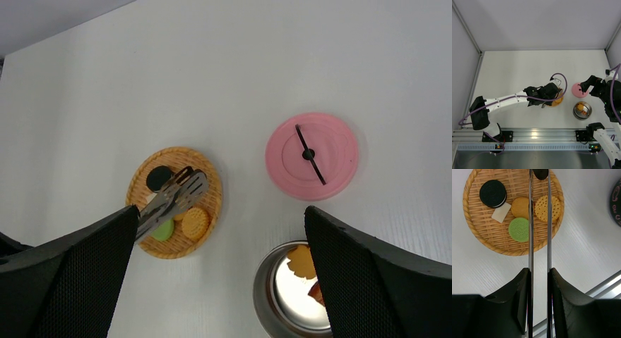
Input: How far should you strafe to line up with the steel lunch box at (x=272, y=309)?
[1] 6.1 cm left [2] 6.1 cm right
Output: 2
Input: How far must the end effector move forward until its tips are level with the steel lunch box at (x=272, y=309)?
Output: 0.6 cm
